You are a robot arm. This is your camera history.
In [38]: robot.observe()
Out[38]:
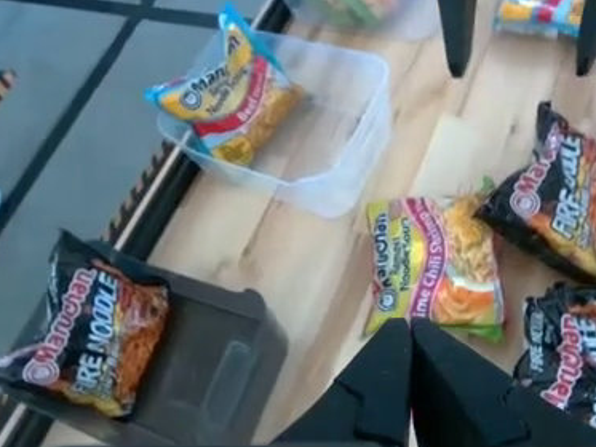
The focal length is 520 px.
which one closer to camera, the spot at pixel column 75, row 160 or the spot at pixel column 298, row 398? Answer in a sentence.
Between the spot at pixel column 75, row 160 and the spot at pixel column 298, row 398, the one that comes first in depth is the spot at pixel column 298, row 398.

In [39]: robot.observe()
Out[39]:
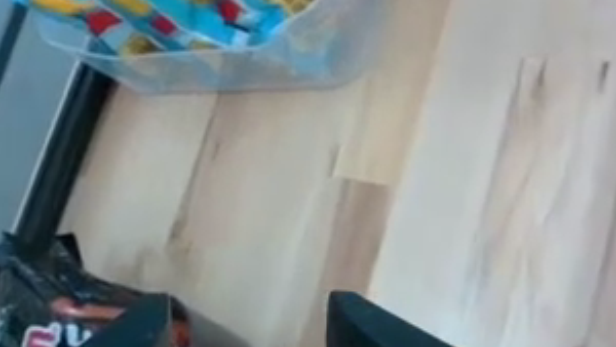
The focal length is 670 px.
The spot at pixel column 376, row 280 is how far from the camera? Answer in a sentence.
The camera's distance to the spot at pixel column 376, row 280 comes out to 0.35 m.

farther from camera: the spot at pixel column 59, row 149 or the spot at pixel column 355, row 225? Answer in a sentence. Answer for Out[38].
Of the spot at pixel column 59, row 149 and the spot at pixel column 355, row 225, the more distant from the viewpoint is the spot at pixel column 59, row 149.

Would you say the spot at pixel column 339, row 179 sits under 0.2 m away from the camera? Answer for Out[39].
no

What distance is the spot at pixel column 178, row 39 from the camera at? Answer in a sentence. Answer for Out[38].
Looking through the camera, the spot at pixel column 178, row 39 is about 1.95 m away.

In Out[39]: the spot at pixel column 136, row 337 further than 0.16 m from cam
no

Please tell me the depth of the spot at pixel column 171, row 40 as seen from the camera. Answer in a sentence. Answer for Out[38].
Along the camera's viewing axis, the spot at pixel column 171, row 40 is 1.95 m out.

